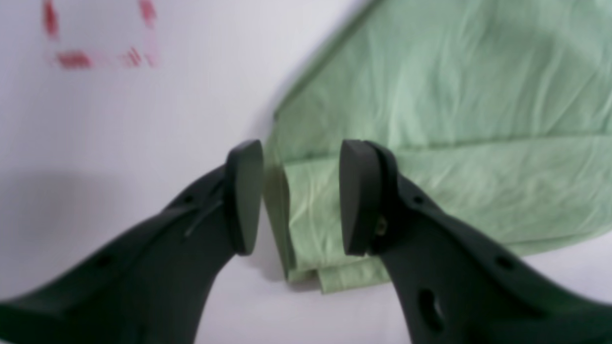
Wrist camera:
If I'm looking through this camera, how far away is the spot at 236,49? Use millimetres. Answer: 221mm
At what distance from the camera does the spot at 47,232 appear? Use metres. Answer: 0.202m
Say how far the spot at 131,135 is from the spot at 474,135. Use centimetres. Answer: 28.8cm
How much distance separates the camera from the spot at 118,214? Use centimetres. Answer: 20.8cm
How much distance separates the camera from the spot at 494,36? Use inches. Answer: 9.4in
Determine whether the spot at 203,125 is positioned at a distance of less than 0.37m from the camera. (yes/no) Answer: yes
